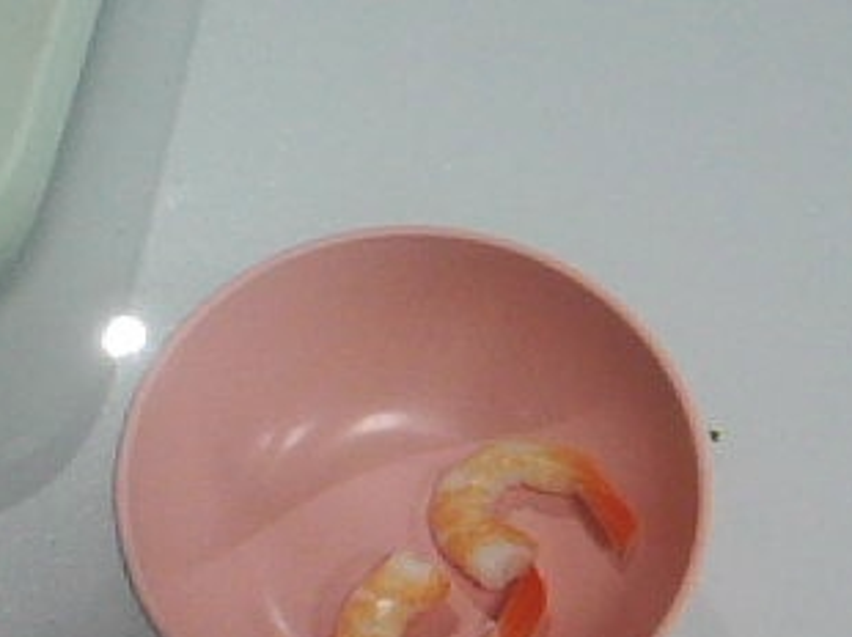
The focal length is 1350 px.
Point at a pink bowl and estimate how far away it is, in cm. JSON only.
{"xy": [303, 407], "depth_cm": 35.3}
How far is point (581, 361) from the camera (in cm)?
33.9
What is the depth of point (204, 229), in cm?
41.4
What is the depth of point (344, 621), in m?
0.336
